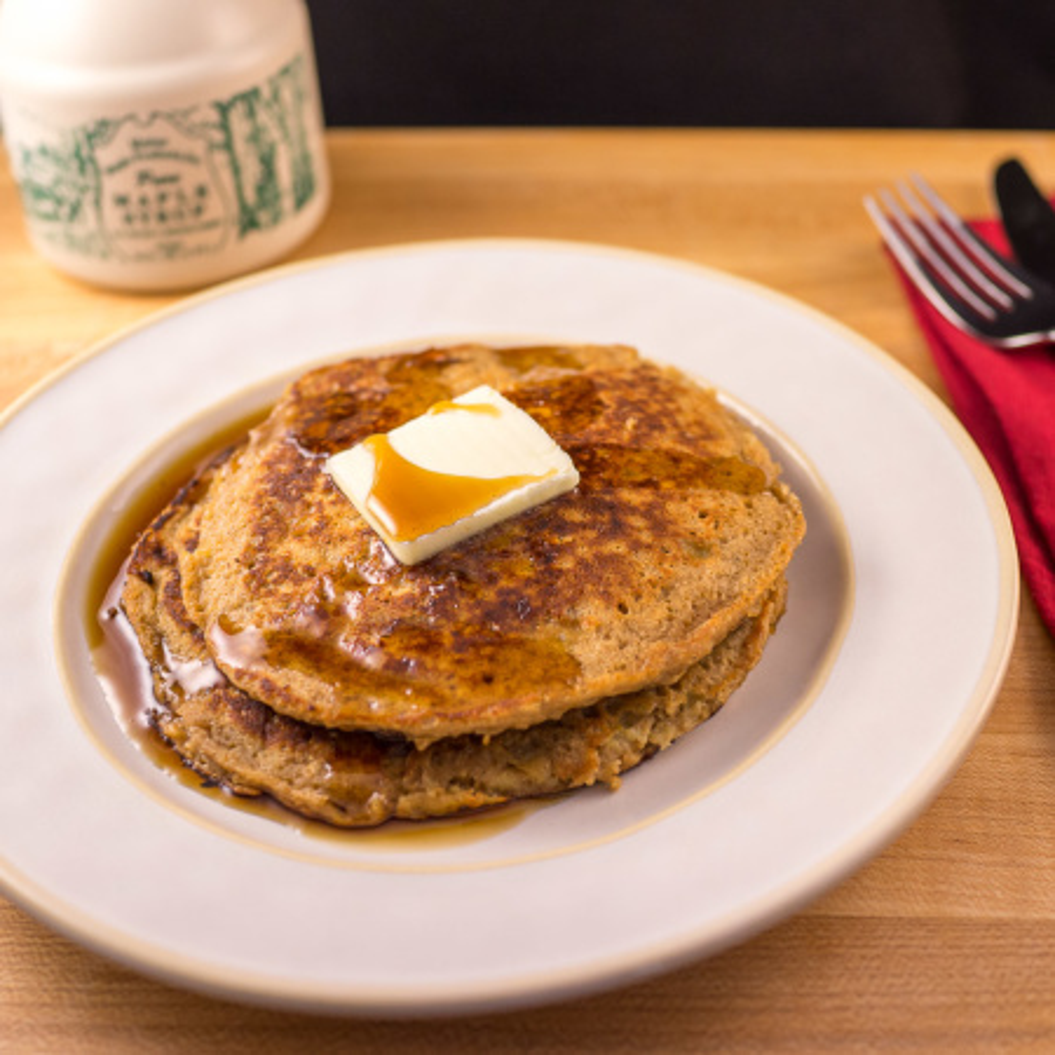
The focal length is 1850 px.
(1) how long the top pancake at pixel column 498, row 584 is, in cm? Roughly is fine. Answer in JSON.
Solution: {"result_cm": 13}
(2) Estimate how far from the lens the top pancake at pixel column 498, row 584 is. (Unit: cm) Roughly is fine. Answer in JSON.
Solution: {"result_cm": 37}
